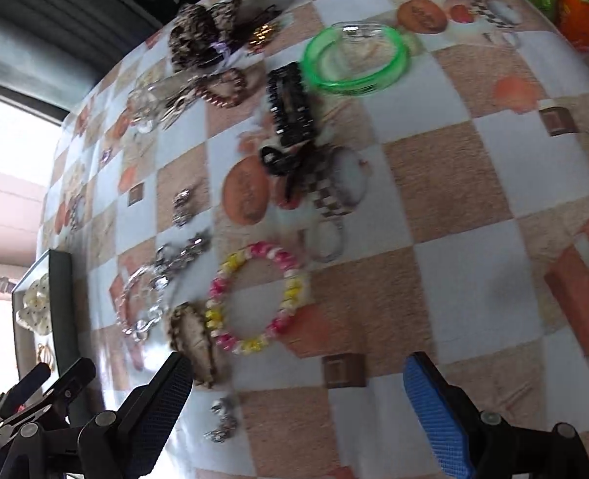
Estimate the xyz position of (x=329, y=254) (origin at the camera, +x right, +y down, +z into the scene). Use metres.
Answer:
(0.020, 0.009, 0.175)

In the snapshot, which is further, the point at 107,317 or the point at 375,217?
the point at 107,317

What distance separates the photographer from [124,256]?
25.8 centimetres

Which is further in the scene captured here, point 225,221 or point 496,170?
point 225,221

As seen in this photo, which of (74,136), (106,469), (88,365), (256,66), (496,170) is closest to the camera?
(106,469)

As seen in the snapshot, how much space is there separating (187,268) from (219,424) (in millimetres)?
118

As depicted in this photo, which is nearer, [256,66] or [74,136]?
[256,66]

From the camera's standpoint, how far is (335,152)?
0.188m

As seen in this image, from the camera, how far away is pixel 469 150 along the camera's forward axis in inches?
5.93

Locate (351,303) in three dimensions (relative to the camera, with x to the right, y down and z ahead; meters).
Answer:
(0.032, 0.035, 0.163)

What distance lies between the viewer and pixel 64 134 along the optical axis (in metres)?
0.439

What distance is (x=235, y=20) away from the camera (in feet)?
0.759

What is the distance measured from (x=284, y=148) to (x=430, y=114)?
0.100m

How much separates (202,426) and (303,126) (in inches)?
8.93

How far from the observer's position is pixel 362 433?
0.466ft

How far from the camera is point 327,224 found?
179 mm

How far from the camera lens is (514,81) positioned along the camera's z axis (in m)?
0.139

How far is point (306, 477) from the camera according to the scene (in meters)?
0.147

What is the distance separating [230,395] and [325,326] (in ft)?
0.275

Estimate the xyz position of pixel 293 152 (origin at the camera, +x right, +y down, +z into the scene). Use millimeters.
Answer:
(-1, -55, 184)

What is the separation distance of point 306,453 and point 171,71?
15.88 inches

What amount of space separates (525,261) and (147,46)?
542 mm

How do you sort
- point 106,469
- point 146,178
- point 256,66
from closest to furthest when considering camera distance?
point 106,469 → point 256,66 → point 146,178
